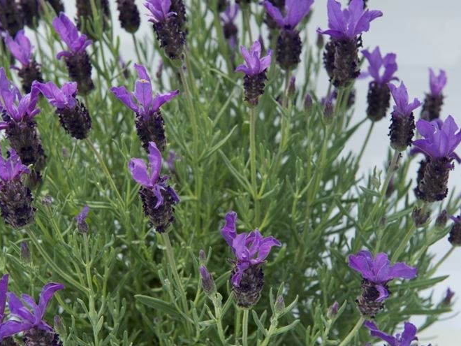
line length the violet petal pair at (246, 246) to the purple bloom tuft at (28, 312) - 9 centimetres.
